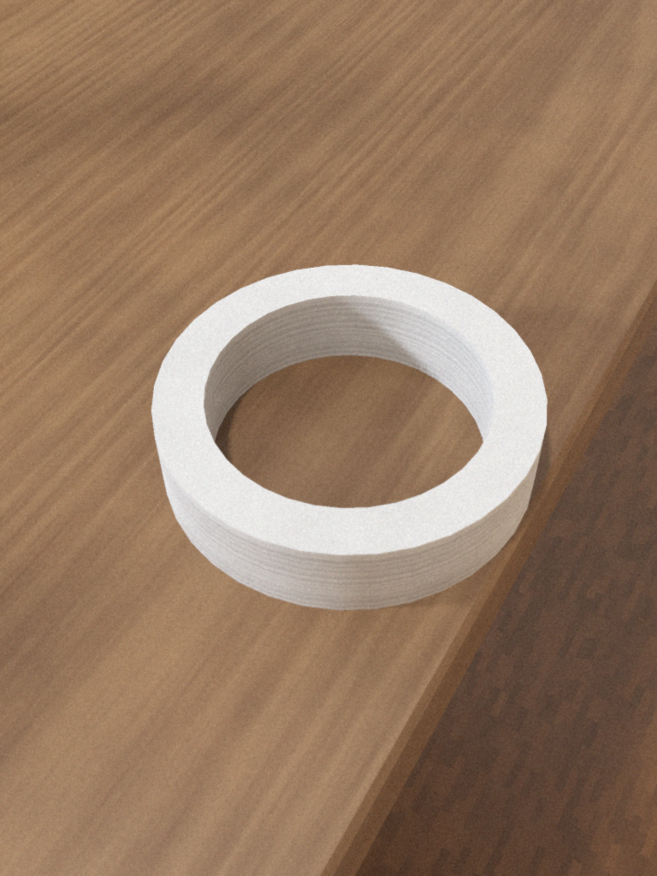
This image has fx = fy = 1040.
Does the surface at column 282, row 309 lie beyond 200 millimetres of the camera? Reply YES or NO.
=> YES
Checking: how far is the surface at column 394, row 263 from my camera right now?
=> 343 millimetres or so.
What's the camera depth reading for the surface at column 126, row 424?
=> Looks like 298 millimetres.
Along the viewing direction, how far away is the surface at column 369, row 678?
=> Around 245 millimetres.
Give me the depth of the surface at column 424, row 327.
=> 297 millimetres or so.
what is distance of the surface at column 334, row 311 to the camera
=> Maybe 302 millimetres.
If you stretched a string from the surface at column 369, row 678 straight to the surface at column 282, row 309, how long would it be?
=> Best guess: 108 millimetres.
